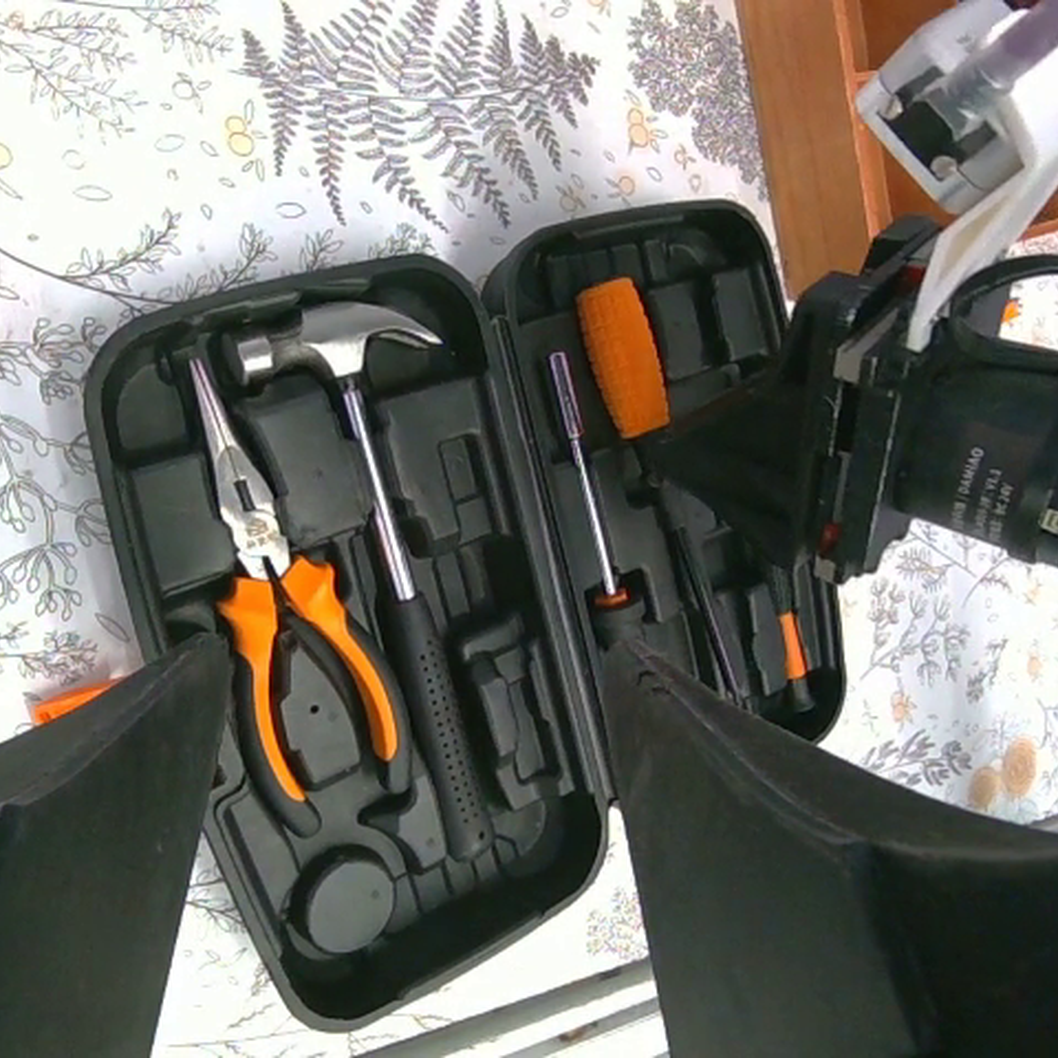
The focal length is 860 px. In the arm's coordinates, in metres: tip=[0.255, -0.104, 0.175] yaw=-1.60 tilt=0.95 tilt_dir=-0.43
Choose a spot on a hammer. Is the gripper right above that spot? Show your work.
Hammer: pixel (327, 340)
Spot straight below the gripper: (210, 587)
Error right in the picture: about 0.039 m
Error up in the picture: about 0.080 m
Picture right, in the arm's axes = (cos(yaw), sin(yaw)) = (cos(-1.60), sin(-1.60)) = (-0.029, -1.000)
Picture up, in the arm's axes = (-sin(yaw), cos(yaw)) = (1.000, -0.029)
Move = error right * picture right + error up * picture up = 0.039 * (-0.029, -1.000) + 0.080 * (1.000, -0.029) = (0.079, -0.041) m
Target = tip + move = (0.255, -0.104) + (0.079, -0.041) = (0.334, -0.145) m
Distance to move = sqrt(0.079^2 + (-0.041)^2) = 0.089 m
Lined up (within 0.02 m)? 0.089 >= 0.02, so no
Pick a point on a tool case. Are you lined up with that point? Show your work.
Tool case: pixel (362, 913)
Spot straight below the gripper: (210, 587)
Error right in the picture: about 0.055 m
Error up in the picture: about -0.120 m
Picture right, in the arm's axes = (cos(yaw), sin(yaw)) = (cos(-1.60), sin(-1.60)) = (-0.029, -1.000)
Picture up, in the arm's axes = (-sin(yaw), cos(yaw)) = (1.000, -0.029)
Move = error right * picture right + error up * picture up = 0.055 * (-0.029, -1.000) + (-0.120) * (1.000, -0.029) = (-0.122, -0.052) m
Target = tip + move = (0.255, -0.104) + (-0.122, -0.052) = (0.133, -0.156) m
Distance to move = sqrt((-0.122)^2 + (-0.052)^2) = 0.133 m
Lined up (within 0.02 m)? 0.133 >= 0.02, so no
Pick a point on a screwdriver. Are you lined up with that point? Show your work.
Screwdriver: pixel (616, 611)
Spot straight below the gripper: (210, 587)
Error right in the picture: about 0.159 m
Error up in the picture: about -0.016 m
Picture right, in the arm's axes = (cos(yaw), sin(yaw)) = (cos(-1.60), sin(-1.60)) = (-0.029, -1.000)
Picture up, in the arm's axes = (-sin(yaw), cos(yaw)) = (1.000, -0.029)
Move = error right * picture right + error up * picture up = 0.159 * (-0.029, -1.000) + (-0.016) * (1.000, -0.029) = (-0.021, -0.159) m
Target = tip + move = (0.255, -0.104) + (-0.021, -0.159) = (0.234, -0.263) m
Distance to move = sqrt((-0.021)^2 + (-0.159)^2) = 0.160 m
Lined up (within 0.02 m)? 0.160 >= 0.02, so no
